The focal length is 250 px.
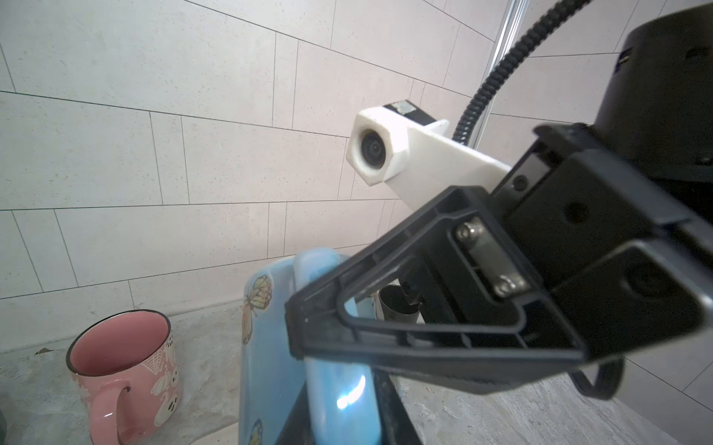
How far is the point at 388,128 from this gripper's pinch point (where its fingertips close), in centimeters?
11.2

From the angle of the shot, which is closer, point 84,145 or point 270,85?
point 84,145

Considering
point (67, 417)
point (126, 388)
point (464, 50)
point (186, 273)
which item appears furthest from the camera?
point (464, 50)

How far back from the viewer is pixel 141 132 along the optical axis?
359 mm

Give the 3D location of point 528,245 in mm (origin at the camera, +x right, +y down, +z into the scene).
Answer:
(64, 3, 87)

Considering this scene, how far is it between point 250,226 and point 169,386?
0.276 meters

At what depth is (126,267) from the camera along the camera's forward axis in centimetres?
41.7

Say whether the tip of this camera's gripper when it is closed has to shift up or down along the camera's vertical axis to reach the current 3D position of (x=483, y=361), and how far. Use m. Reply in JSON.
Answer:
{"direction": "up", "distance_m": 0.019}

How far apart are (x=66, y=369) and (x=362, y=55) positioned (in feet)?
2.212

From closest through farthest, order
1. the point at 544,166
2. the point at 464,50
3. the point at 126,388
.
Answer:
the point at 544,166, the point at 126,388, the point at 464,50

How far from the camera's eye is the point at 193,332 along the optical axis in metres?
0.440

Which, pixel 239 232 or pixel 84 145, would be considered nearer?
pixel 84 145

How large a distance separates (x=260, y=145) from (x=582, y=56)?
2.279 ft

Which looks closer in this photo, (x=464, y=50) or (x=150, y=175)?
(x=150, y=175)

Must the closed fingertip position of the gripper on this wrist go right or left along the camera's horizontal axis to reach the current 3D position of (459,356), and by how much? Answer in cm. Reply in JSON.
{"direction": "right", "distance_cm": 3.3}

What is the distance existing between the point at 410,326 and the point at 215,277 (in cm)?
52.0

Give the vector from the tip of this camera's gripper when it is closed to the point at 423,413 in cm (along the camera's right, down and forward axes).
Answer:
(12.2, 20.4, 28.8)

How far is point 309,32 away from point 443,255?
0.468m

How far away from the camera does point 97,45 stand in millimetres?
305

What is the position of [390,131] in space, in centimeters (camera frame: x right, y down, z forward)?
(2.4, -5.1, 12.8)

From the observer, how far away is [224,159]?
429 millimetres

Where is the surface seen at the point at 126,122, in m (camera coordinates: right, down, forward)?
(-0.303, -0.150, 0.347)

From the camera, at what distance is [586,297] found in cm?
6.9

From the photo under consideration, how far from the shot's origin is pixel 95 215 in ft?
1.211

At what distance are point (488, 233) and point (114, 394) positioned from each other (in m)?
0.339

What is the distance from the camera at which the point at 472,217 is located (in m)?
0.093

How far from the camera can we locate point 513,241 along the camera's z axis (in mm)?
88
